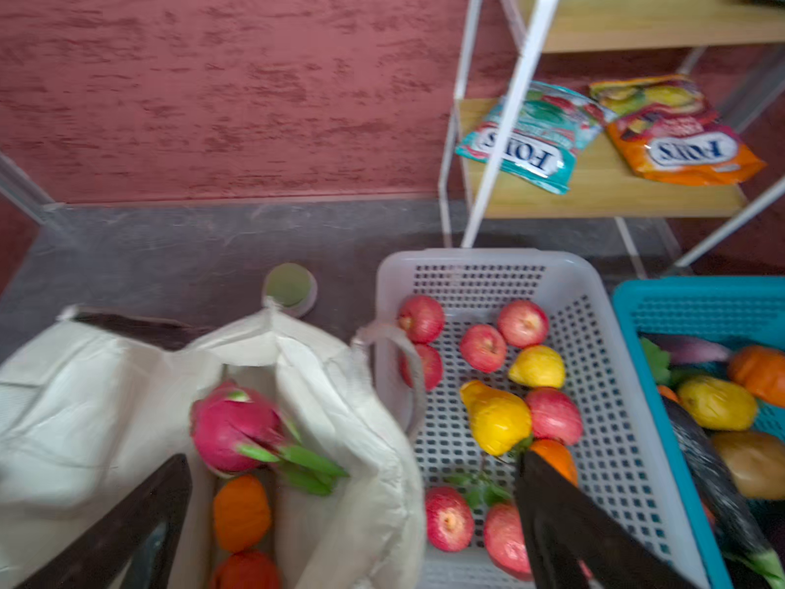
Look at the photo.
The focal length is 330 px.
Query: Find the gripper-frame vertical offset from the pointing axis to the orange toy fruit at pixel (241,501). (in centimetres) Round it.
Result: down by 26cm
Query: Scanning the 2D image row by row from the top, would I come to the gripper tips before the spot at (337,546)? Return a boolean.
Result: true
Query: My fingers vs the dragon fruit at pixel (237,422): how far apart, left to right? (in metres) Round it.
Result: left by 0.11m
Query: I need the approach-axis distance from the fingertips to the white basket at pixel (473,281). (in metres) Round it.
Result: around 0.34m
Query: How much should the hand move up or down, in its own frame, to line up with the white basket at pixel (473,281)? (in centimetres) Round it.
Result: down by 11cm
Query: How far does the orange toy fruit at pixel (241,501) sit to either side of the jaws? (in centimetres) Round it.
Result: left by 11cm
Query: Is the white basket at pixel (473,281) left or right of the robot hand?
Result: right
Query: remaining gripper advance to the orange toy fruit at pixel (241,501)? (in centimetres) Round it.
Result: around 15cm
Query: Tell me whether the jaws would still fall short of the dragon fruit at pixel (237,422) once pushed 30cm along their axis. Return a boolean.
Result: false
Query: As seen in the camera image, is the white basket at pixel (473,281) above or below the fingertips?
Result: above
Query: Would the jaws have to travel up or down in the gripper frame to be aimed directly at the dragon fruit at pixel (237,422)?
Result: down
